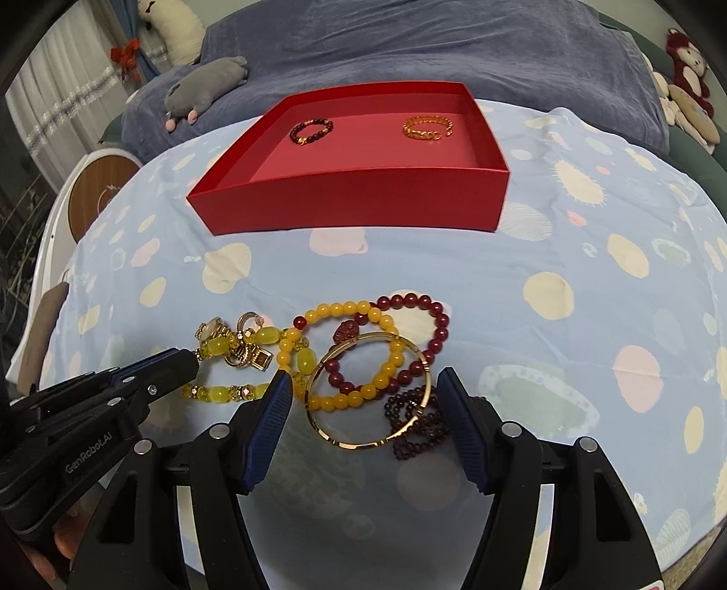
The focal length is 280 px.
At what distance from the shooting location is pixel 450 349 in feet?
0.463

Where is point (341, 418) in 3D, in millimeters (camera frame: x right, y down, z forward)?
(-12, 56, 131)

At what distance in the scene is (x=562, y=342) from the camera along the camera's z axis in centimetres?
12.9

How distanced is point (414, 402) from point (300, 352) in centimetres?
6.6

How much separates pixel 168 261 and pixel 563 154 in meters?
0.427

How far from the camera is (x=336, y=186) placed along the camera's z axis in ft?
0.552

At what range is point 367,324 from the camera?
0.156 m

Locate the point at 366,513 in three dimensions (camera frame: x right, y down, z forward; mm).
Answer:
(1, 96, 104)

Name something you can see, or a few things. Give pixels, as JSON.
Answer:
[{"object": "yellow bead bracelet", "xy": [345, 400]}, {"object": "yellow-green bracelet", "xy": [218, 392]}, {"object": "small dark purple bracelet", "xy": [409, 435]}, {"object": "dark red bead bracelet", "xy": [432, 327]}, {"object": "gold bangle", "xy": [358, 445]}]

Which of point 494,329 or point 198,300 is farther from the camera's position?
point 198,300

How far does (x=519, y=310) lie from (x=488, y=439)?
9.6 cm

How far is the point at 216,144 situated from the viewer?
389 mm

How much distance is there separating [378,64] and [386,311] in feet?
3.155

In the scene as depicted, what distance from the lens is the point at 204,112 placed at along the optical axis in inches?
30.73

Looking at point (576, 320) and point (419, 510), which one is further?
point (576, 320)

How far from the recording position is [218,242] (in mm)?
222

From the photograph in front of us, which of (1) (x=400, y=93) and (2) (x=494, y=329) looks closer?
(2) (x=494, y=329)

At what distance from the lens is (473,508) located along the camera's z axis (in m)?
0.097
